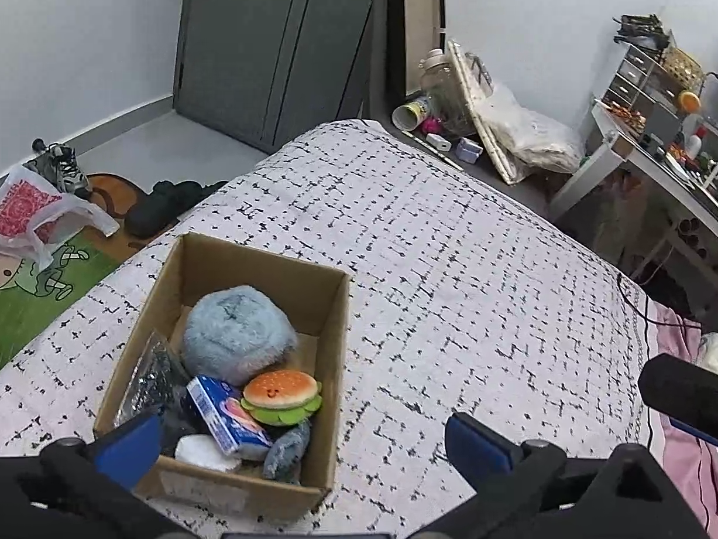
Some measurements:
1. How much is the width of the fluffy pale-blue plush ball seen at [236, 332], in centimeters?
About 9 cm, judging by the image.
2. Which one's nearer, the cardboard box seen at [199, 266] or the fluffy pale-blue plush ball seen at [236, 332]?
The fluffy pale-blue plush ball is the nearer one.
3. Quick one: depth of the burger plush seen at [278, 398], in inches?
12 in or so.
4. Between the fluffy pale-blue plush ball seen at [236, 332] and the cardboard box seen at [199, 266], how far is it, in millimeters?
Looks like 86 mm.
